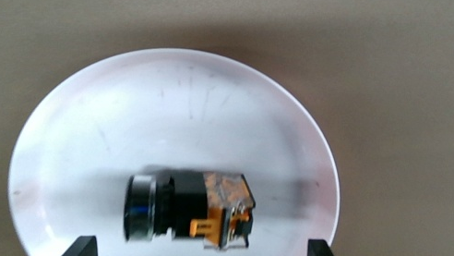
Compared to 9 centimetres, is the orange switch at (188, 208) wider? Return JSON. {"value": false}
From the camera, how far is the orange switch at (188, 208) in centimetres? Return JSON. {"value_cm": 18.4}
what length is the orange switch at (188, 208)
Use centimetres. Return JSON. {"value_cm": 6.6}
